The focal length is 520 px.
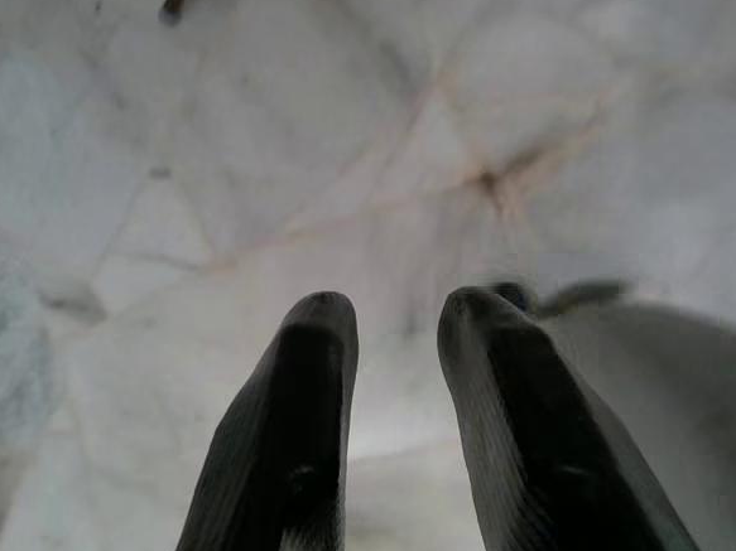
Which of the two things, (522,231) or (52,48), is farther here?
(52,48)

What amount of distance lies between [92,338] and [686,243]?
2.832 feet

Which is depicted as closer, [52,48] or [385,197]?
[385,197]

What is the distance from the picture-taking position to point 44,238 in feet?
2.744

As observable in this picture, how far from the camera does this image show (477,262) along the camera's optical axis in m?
0.664

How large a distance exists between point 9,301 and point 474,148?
0.788 m

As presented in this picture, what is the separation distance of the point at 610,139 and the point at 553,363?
66.1 centimetres

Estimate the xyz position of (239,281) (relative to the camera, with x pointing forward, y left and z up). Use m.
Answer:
(0.742, 0.189, -0.010)

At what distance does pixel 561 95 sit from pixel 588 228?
17.5 centimetres

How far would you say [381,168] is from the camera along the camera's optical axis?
2.279 ft

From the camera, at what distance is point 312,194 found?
2.349 ft

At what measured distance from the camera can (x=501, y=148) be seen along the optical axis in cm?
66.3

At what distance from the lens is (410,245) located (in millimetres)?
683

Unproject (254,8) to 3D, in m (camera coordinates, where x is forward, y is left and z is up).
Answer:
(0.786, 0.177, 0.417)

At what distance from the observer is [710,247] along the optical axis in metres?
0.619

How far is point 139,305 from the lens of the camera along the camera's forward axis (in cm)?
79.3

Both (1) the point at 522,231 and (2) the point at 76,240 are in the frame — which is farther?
(2) the point at 76,240

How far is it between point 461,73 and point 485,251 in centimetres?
24.0

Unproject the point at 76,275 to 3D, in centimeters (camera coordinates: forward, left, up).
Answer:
(82.0, 47.6, 0.0)

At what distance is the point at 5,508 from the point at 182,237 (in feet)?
1.811

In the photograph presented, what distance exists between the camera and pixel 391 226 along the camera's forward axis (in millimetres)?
689
